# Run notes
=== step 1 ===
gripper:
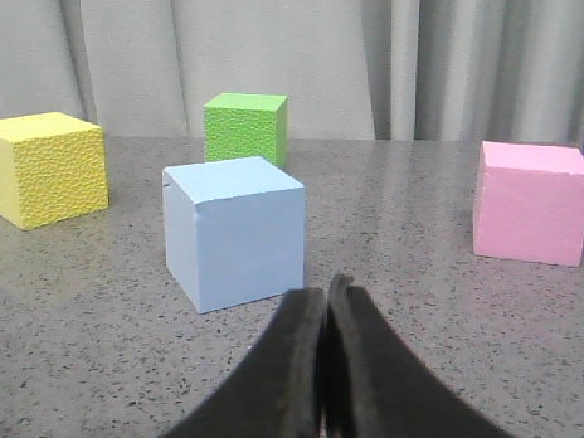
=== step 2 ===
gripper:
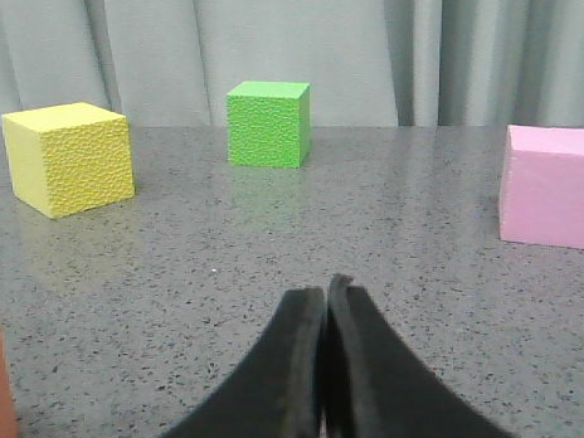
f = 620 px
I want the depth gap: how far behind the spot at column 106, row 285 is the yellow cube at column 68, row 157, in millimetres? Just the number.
76
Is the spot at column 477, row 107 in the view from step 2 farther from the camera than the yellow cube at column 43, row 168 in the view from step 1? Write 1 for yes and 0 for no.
1
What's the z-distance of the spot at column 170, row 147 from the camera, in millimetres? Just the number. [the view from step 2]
568
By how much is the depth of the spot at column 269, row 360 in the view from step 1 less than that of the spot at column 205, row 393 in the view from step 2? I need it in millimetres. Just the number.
160
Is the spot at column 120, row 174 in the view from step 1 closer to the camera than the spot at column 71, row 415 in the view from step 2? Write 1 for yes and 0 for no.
0
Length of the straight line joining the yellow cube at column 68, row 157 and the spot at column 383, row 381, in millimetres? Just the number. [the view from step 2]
369
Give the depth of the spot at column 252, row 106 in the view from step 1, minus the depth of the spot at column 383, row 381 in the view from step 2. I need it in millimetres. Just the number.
418
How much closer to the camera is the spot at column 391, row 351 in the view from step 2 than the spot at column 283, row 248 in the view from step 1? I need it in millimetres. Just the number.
234
